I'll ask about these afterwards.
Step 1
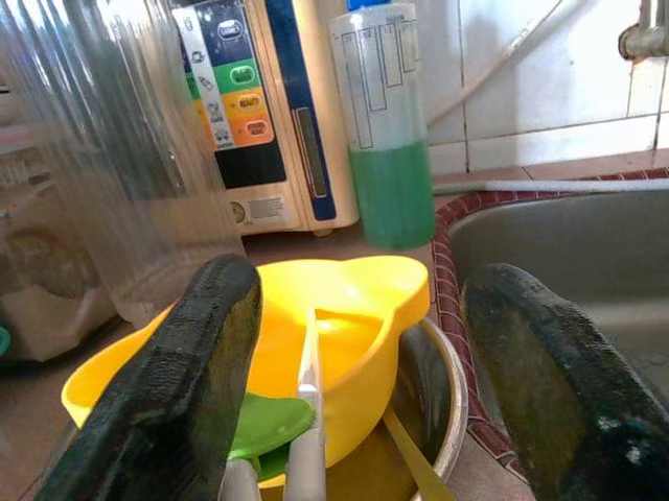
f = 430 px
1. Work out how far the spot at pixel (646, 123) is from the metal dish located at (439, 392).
436 millimetres
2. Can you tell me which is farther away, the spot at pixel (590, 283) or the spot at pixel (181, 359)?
The spot at pixel (590, 283)
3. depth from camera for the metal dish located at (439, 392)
163 millimetres
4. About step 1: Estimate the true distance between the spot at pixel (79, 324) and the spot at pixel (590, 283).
451 millimetres
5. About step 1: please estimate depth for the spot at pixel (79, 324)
266 millimetres
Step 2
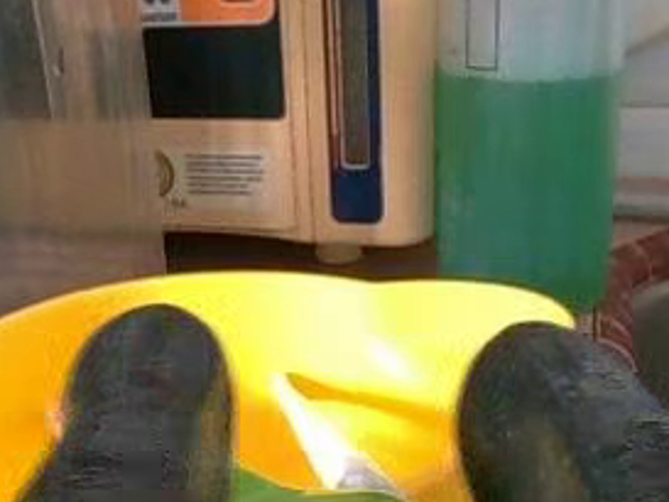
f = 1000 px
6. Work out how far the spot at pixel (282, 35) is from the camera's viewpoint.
332 millimetres
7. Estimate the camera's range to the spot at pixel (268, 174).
350 millimetres
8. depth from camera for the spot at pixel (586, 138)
320 millimetres
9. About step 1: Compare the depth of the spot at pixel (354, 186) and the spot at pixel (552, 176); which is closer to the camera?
The spot at pixel (354, 186)
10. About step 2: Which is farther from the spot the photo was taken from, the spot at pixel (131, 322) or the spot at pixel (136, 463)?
The spot at pixel (131, 322)
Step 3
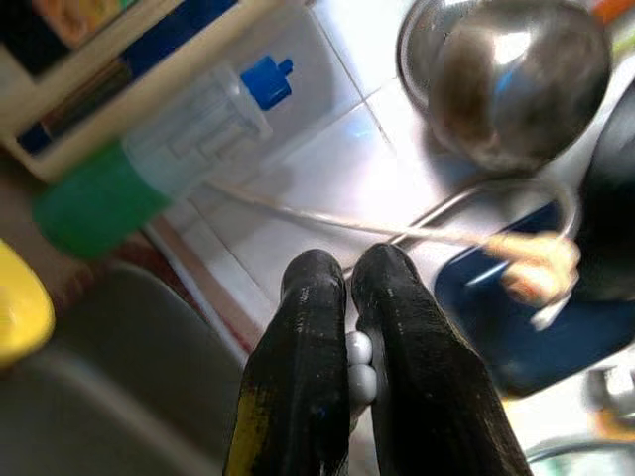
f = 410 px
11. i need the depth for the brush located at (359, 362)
78 millimetres
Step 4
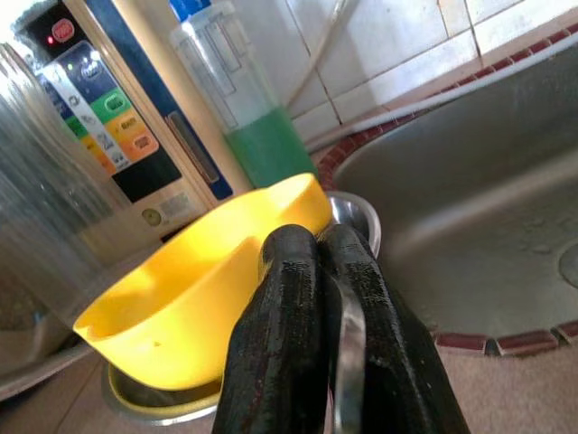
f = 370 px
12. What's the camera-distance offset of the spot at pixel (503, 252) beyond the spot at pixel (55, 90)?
78 millimetres
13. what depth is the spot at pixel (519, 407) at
109 millimetres
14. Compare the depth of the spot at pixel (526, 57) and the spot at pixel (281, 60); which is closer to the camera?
The spot at pixel (526, 57)
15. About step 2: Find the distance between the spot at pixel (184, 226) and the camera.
366 millimetres
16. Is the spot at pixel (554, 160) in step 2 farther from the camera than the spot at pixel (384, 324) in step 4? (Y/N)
Y
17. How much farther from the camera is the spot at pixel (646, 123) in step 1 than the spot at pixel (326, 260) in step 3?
340 millimetres
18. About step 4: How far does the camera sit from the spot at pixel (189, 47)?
284 millimetres
